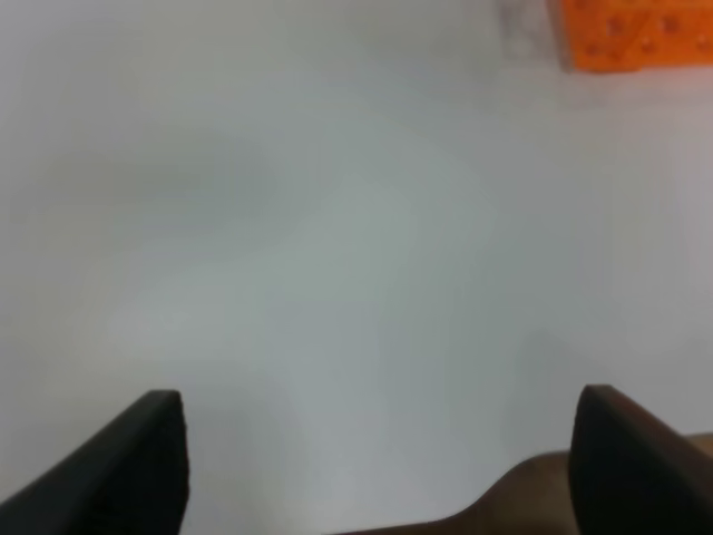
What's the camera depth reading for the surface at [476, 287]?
around 14.0 in
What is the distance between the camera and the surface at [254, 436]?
around 12.6 in
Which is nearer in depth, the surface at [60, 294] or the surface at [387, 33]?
the surface at [60, 294]
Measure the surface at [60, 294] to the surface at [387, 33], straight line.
around 9.4 in
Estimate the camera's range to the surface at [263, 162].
around 14.7 in
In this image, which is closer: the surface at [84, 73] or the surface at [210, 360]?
the surface at [210, 360]
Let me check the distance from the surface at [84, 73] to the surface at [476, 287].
around 9.9 in
